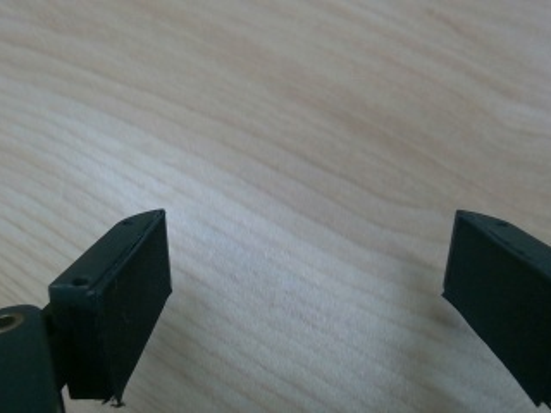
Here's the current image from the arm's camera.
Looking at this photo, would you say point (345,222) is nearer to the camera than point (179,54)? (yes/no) yes
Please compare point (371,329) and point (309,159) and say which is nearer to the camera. point (371,329)
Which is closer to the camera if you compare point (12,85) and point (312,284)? point (312,284)
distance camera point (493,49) 17.1 centimeters
